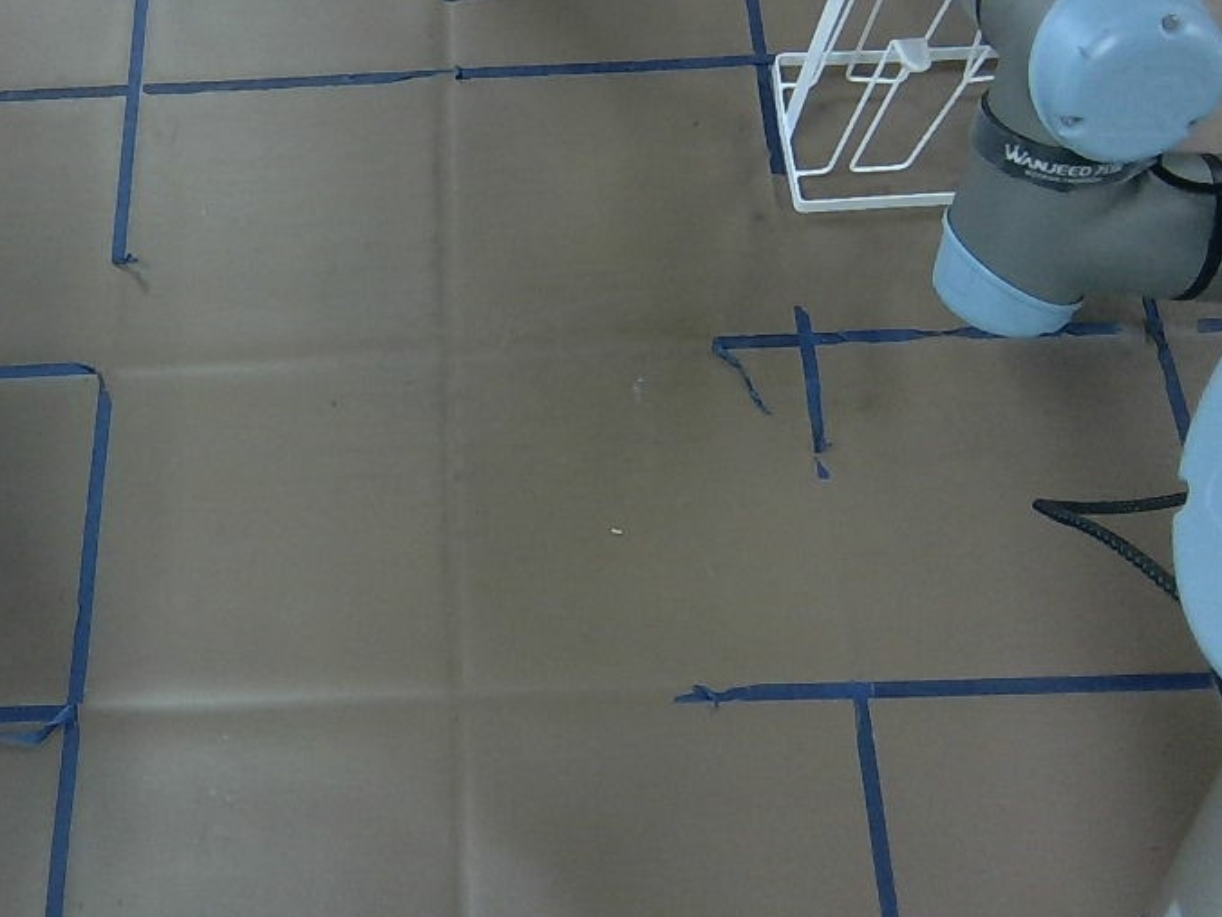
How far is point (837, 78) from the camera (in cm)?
95.5
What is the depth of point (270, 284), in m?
0.916
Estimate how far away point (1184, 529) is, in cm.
32.4
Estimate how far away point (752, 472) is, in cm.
83.9
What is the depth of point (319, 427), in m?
0.867
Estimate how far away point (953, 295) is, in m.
0.665
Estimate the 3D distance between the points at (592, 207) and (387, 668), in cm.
36.6
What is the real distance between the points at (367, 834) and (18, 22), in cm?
69.6
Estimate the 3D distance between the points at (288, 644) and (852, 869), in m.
0.362
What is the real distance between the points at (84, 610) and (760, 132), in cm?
59.3
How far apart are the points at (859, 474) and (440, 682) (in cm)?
30.8
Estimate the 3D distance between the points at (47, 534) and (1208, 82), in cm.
70.0
